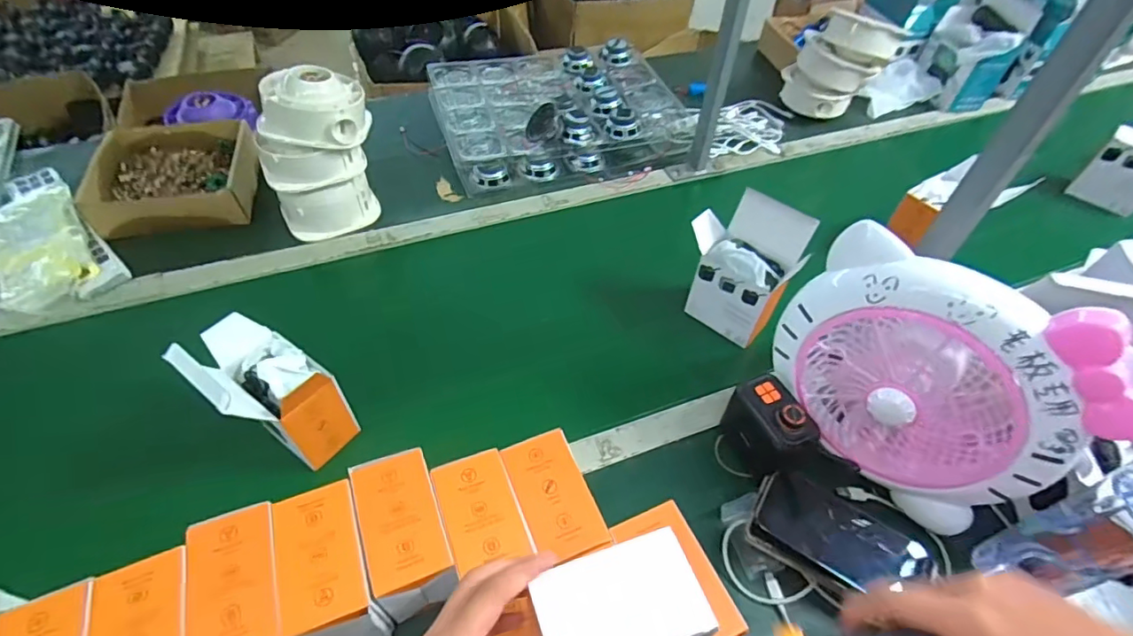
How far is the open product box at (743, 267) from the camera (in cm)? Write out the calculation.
Edge pixels: (776, 199), (700, 322)
Real size ≈ 18.8 cm
Size in the image = √((776 - 700)² + (322 - 199)²) = 145 px
Focal length ≈ 540 px
Distance from the camera = focal length · real size / size in the image = 540 · 18.8 / 145 = 70.0 cm
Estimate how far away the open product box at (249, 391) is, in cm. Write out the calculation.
Edge pixels: (172, 343), (326, 463)
Real size ≈ 20.4 cm
Size in the image = √((326 - 172)² + (463 - 343)²) = 195 px
Distance from the camera = focal length · real size / size in the image = 540 · 20.4 / 195 = 56.5 cm
